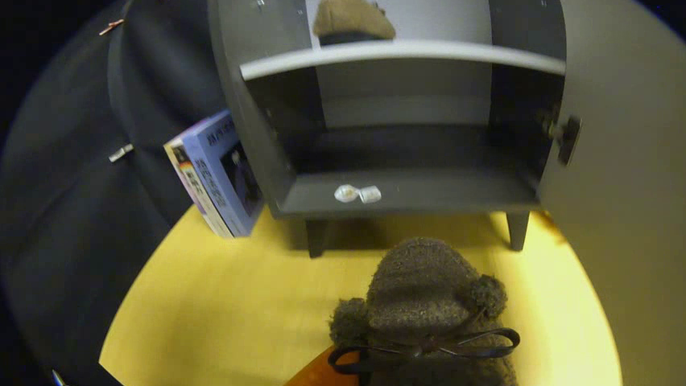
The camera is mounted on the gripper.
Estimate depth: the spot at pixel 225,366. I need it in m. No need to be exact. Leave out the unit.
0.24
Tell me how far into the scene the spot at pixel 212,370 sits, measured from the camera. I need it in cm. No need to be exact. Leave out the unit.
24
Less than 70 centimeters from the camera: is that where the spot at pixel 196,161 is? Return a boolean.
true
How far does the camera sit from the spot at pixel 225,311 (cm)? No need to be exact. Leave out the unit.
32
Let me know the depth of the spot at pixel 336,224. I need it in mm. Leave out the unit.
450
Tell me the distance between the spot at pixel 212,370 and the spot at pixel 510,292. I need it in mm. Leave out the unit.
416
